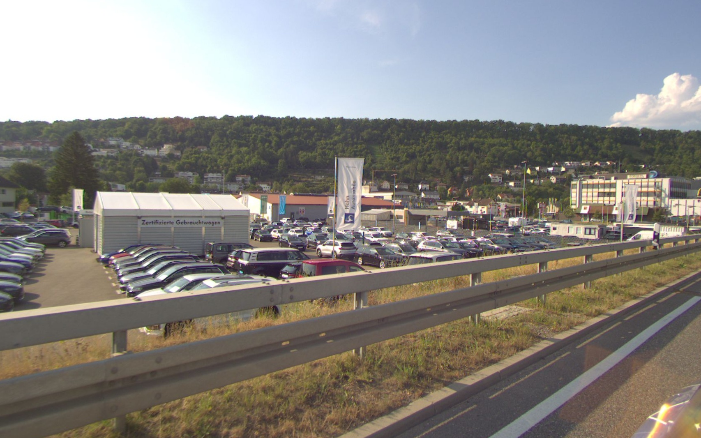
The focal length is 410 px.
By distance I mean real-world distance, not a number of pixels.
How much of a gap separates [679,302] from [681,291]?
1.34 m

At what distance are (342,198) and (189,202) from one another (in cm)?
1833

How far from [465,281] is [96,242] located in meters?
37.9

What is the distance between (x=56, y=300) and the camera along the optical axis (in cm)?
1739

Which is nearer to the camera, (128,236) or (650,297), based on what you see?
(650,297)

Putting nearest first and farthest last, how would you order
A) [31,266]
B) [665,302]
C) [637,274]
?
[665,302], [637,274], [31,266]

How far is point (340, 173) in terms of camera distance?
23392 millimetres

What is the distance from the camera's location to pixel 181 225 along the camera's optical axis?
33.2 metres

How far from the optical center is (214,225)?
34854 mm

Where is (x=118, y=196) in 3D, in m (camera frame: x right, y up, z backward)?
(-19.54, 1.85, -33.55)

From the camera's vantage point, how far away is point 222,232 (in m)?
35.3

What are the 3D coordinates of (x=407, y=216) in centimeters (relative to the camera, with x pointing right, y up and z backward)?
(1117, 54, -8025)

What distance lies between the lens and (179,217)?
3311cm

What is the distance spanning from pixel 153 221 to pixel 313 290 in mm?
20333

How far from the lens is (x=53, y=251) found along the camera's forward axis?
120 feet

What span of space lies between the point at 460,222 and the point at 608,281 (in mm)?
63780

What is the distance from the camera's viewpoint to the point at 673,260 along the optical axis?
12442 millimetres

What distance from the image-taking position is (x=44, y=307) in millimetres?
16056

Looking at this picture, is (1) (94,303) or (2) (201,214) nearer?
(1) (94,303)

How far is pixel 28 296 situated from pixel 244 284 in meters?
12.0

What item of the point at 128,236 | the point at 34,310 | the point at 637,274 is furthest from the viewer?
the point at 128,236

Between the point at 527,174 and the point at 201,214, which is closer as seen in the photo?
the point at 201,214

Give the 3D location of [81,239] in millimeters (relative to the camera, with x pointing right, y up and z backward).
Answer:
(-27693, -2056, -40879)
